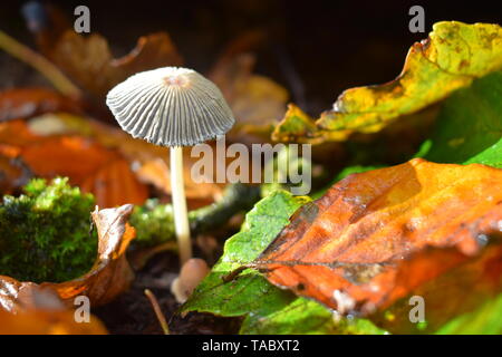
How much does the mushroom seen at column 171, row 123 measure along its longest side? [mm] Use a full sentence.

The longest visible dimension of the mushroom seen at column 171, row 123 is 40 mm.

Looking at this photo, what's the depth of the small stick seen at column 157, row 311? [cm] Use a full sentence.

The depth of the small stick seen at column 157, row 311 is 16.5 cm.

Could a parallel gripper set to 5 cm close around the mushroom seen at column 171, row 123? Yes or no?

Yes.

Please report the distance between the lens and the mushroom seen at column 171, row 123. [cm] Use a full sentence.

Relative to the camera, the mushroom seen at column 171, row 123 sits at a depth of 17.0 cm.

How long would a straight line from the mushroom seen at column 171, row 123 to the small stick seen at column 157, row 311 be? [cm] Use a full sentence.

Going straight from the mushroom seen at column 171, row 123 to the small stick seen at column 157, row 311 covers 3.9 cm.

